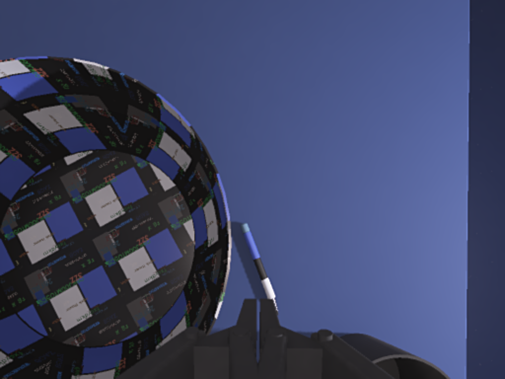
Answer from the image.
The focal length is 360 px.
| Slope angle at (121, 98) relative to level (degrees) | 77 |
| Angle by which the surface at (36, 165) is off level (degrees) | 61 |
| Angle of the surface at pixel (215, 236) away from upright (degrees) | 19 |
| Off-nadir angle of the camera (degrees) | 9 |
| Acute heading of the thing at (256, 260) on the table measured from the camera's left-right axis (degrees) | 69 |
